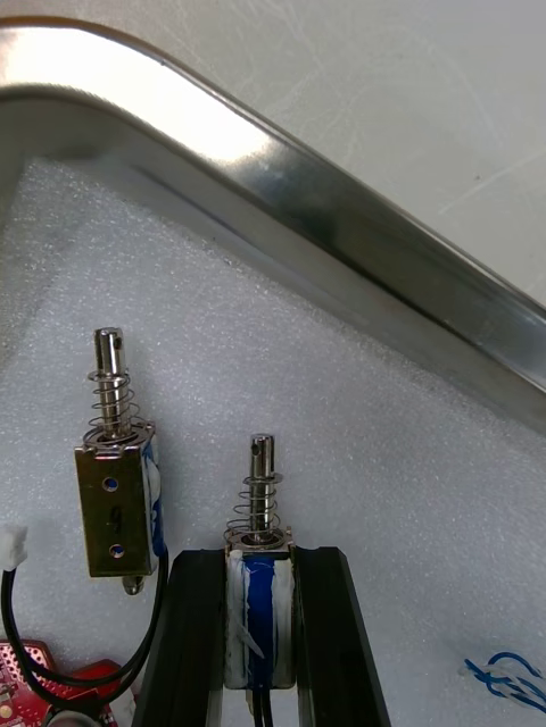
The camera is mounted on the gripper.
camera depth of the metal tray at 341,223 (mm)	71
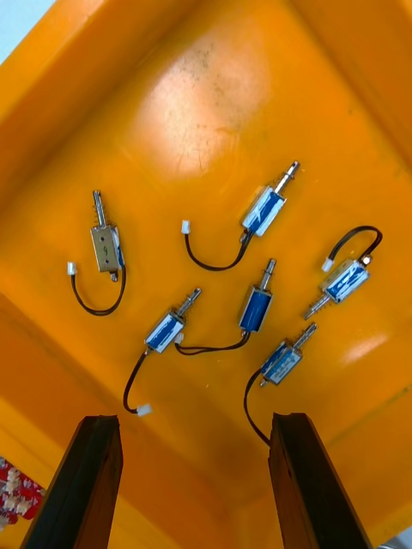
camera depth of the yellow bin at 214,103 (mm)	211
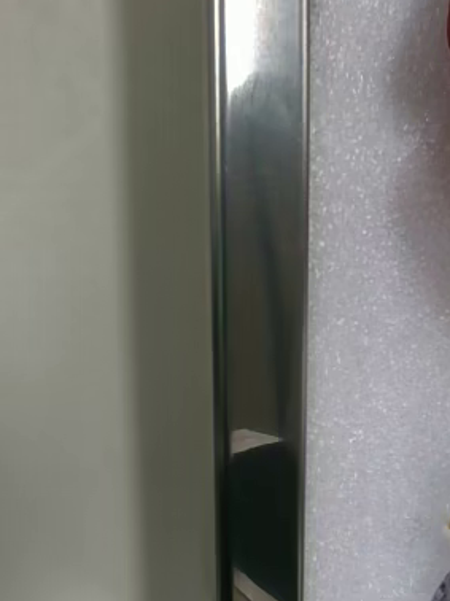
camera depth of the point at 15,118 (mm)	103
